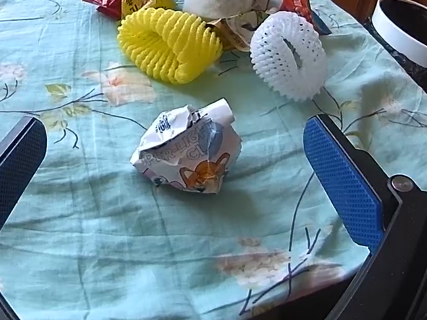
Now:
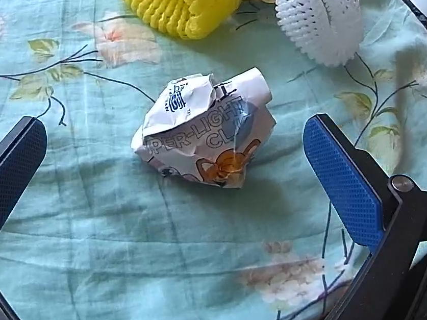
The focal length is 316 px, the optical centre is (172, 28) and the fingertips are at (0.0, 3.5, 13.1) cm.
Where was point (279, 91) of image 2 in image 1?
[254, 122]
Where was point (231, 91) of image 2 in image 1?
[203, 115]
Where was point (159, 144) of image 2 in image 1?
[151, 157]
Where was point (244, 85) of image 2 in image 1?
[213, 111]
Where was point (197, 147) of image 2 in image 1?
[180, 159]
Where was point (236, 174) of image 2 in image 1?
[211, 180]
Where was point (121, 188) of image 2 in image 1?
[122, 194]
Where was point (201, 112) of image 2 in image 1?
[182, 131]
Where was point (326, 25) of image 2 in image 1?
[293, 66]
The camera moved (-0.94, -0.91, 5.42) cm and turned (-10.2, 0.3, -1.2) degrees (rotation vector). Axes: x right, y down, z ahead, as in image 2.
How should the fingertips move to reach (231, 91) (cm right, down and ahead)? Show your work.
Match in image 1: (203, 115)
Lens distortion: small
With the camera's turn undone = (203, 115) rotated by (10.2, -0.3, 1.2) degrees = (199, 57)
Shift in y = 57 - 91 = -34 px
Pixels from centre = 57 - 28 = 29 px
Depth = (focal length * move down - pixels from centre * move ahead) / shift = (316 * (-0.91) - 29 * 5.42) / (-34) = (-287.56 - 157.18) / (-34) = -444.74 / (-34) = 13.1 cm
Right of the camera = (x - centre x) * depth / focal length = (231 - 172) * 13.1 / 316 = 2.4 cm
Down from the camera = (y - centre y) * depth / focal length = (91 - 28) * 13.1 / 316 = 2.6 cm
From the fingertips = (right, down, depth) - fingertips = (2.4, 2.6, 13.1) - (0.0, 3.5, 13.1) = (2.4, -0.9, 0.0) cm
Between the fingers? maybe
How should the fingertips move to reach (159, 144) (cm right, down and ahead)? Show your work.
Match in image 1: (151, 157)
Lens distortion: too large to triangulate
Depth: about 14.5 cm
Right of the camera: about -0.6 cm
Down from the camera: about 5.6 cm
From the fingertips = (right, down, depth) - fingertips = (-0.6, 5.6, 14.5) - (0.0, 3.5, 13.1) = (-0.6, 2.1, 1.4) cm
Between the fingers? no
